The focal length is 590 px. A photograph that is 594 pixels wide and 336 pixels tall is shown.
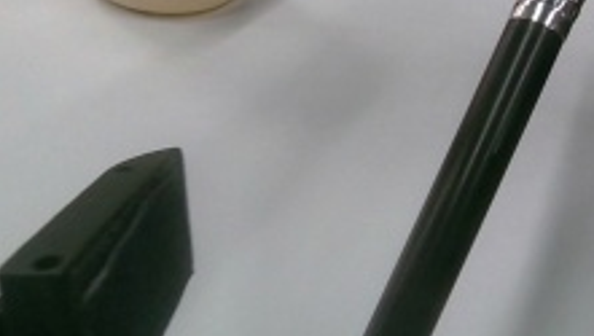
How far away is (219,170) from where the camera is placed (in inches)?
10.09

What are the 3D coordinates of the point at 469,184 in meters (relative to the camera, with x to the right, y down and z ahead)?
(0.034, 0.003, 0.111)

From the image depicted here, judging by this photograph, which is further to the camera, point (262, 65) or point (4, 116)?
point (262, 65)

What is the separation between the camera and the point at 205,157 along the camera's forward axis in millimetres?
263

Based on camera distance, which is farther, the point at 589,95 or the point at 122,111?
the point at 589,95

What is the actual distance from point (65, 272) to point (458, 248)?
7.1 centimetres

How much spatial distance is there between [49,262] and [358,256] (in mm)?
166

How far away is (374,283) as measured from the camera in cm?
21.7

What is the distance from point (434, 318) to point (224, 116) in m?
0.192

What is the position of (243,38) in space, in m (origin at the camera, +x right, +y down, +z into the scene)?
(-0.031, -0.076, 0.342)

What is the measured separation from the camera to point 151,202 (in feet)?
0.284

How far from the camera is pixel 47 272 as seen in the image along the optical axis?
0.068m

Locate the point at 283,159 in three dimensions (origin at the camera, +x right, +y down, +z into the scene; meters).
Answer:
(-0.005, -0.004, 0.266)

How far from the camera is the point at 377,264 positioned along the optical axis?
8.82 inches

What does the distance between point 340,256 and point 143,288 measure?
5.80 inches

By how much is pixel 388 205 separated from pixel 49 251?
189mm

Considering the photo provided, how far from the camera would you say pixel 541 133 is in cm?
29.7

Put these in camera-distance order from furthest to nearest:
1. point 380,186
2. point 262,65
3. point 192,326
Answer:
point 262,65
point 380,186
point 192,326

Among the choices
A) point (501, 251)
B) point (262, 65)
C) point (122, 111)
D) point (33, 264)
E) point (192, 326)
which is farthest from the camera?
point (262, 65)

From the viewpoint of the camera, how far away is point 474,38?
0.369 meters

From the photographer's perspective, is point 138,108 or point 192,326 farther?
point 138,108

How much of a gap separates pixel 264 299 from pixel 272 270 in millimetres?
14

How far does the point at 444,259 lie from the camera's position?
11.1cm
